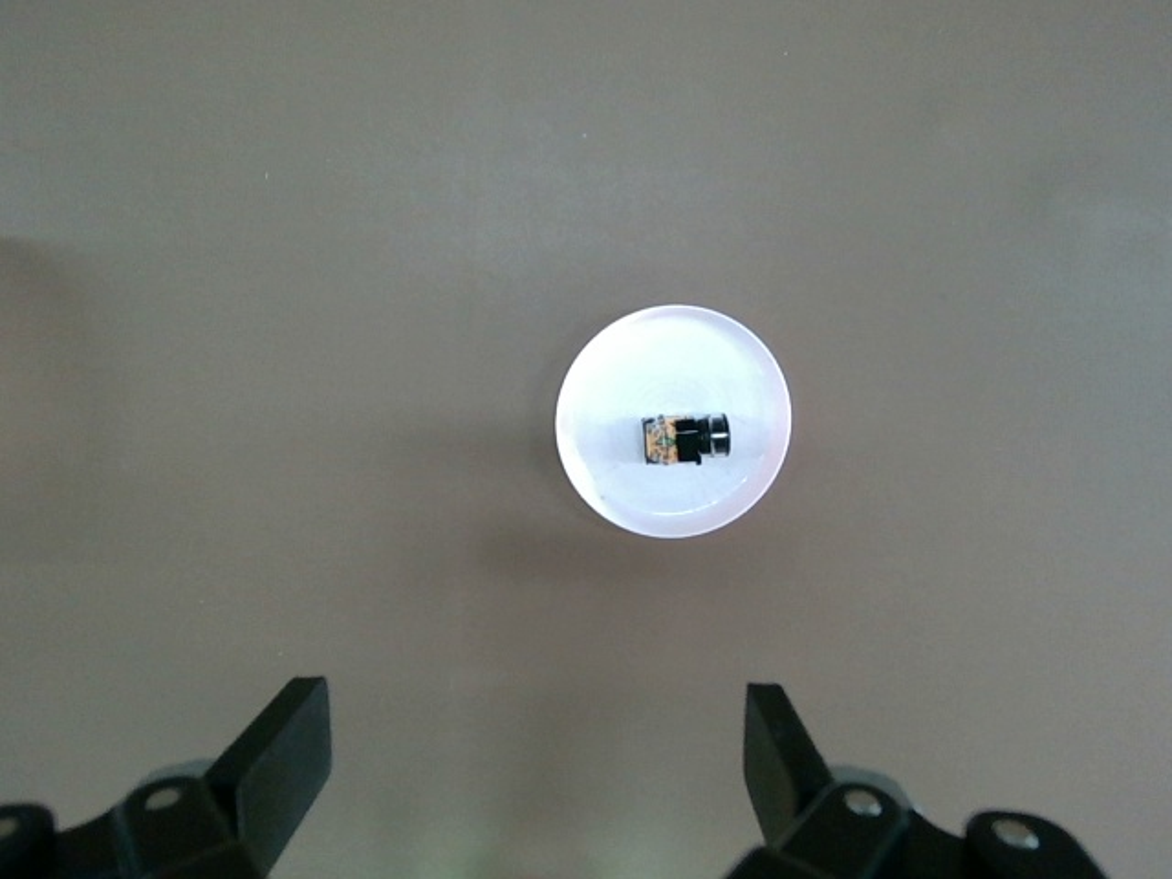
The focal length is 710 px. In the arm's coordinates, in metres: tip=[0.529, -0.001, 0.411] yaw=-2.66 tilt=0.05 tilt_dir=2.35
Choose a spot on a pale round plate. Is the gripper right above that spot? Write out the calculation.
Pale round plate: at (669, 358)
Where the gripper would land: (563, 434)
Offset right in the picture ≈ 0.084 m
Offset up in the picture ≈ 0.058 m
Picture right, in the arm's axes = (cos(yaw), sin(yaw)) = (cos(-2.66), sin(-2.66)) = (-0.886, -0.463)
Picture up, in the arm's axes = (-sin(yaw), cos(yaw)) = (0.463, -0.886)
Move = offset right × picture right + offset up × picture up = 0.084 × (-0.886, -0.463) + 0.058 × (0.463, -0.886) = (-0.048, -0.090) m
Target = tip + move = (0.529, -0.001) + (-0.048, -0.090) = (0.481, -0.091) m
Distance to move = √((-0.048)² + (-0.090)²) = 0.102 m
Lined up (within 0.02 m)? 0.102 ≥ 0.02, so no
